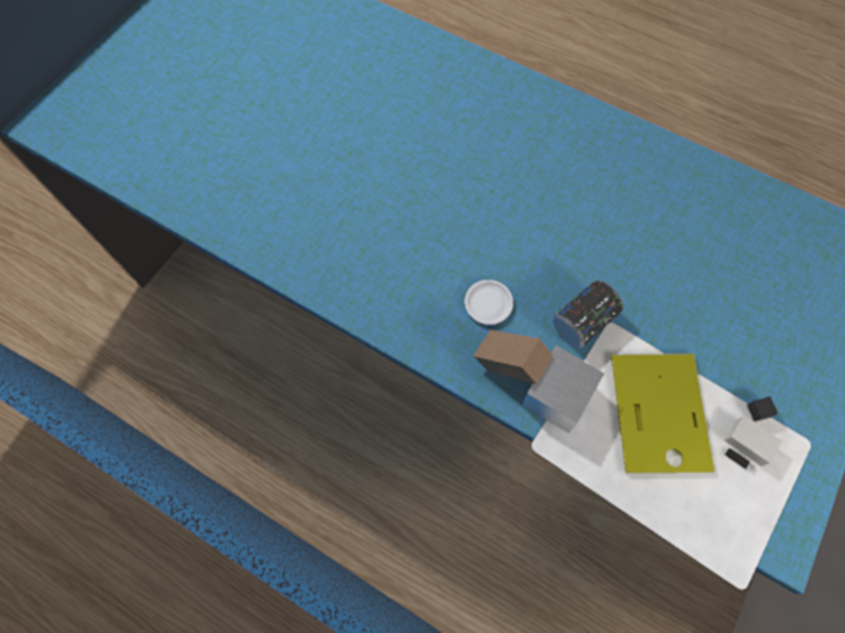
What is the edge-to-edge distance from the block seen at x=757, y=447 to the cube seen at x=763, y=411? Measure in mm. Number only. 15
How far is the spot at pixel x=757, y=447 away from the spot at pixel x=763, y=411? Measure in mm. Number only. 65
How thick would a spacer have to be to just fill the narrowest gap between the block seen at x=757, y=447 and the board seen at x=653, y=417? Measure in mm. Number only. 28
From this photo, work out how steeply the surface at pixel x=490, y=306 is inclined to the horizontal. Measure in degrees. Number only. 0
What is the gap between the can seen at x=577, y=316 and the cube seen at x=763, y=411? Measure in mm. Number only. 262
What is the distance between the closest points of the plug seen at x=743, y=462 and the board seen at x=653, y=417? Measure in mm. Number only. 24
